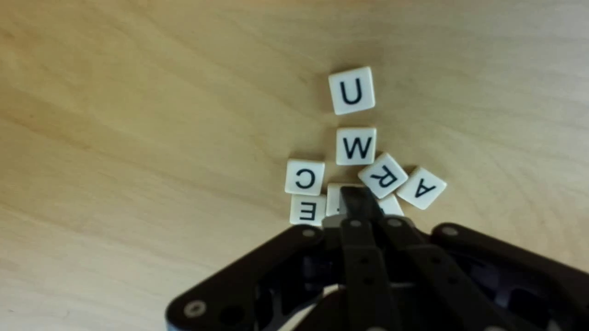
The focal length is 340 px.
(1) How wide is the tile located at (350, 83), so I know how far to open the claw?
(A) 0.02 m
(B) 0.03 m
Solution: A
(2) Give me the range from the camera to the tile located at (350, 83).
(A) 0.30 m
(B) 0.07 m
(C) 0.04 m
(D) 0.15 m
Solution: D
